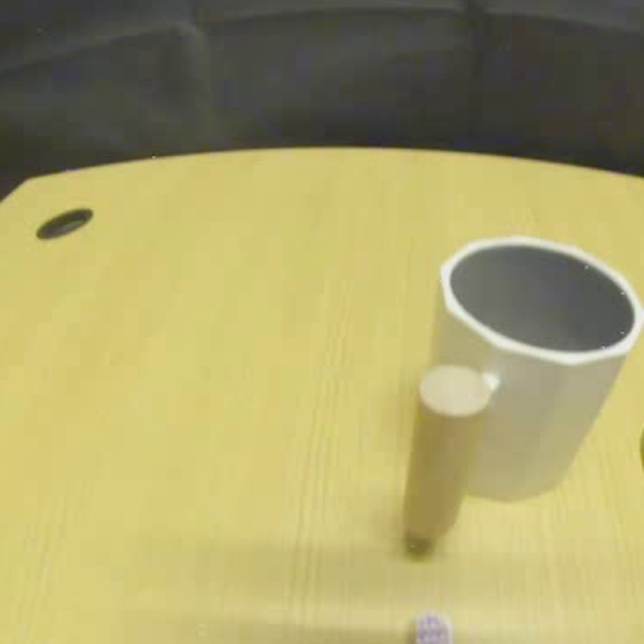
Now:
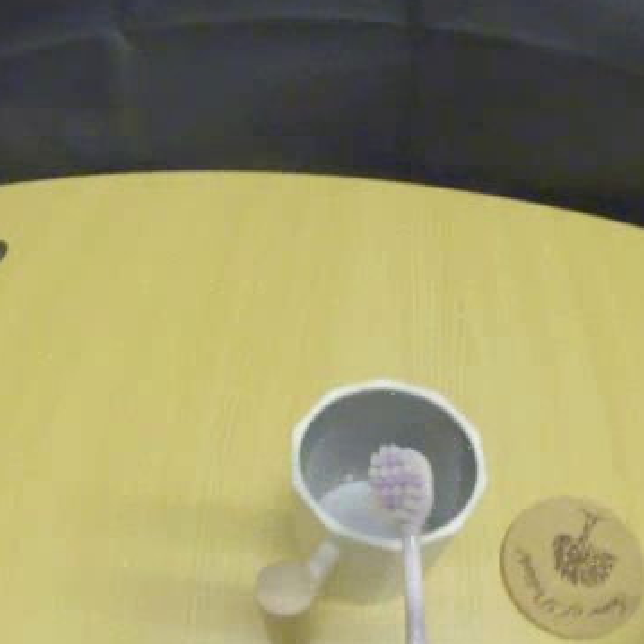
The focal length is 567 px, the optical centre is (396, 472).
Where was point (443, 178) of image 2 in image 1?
[514, 153]
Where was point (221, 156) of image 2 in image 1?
[296, 139]
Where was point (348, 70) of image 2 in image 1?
[415, 52]
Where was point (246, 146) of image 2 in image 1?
[320, 127]
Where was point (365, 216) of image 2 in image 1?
[446, 177]
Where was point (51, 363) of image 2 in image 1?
[137, 295]
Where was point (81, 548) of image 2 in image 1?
[166, 452]
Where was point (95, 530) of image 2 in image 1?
[184, 434]
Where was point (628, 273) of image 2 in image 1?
out of view
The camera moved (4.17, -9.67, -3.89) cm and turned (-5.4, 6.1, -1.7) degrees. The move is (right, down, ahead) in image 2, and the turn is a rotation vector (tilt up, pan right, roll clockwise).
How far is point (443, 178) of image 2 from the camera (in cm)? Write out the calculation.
Same point in image 1: (514, 153)
Lens distortion: too large to triangulate
Estimated depth ≈ 59.1 cm
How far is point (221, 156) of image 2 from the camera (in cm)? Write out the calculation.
Same point in image 1: (296, 139)
Lens distortion: too large to triangulate
Estimated depth ≈ 56.3 cm
